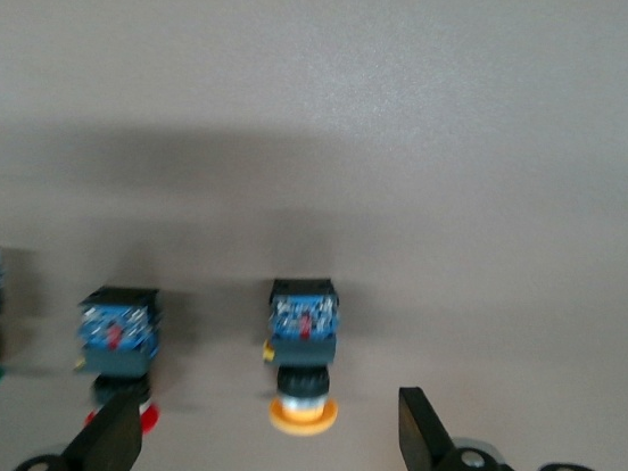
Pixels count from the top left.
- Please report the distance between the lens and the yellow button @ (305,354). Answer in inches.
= 9.2
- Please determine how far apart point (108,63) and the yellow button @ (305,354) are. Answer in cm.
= 18.1
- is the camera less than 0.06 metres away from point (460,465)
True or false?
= False.
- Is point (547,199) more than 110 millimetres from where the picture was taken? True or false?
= True.
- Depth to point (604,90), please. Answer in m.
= 0.236
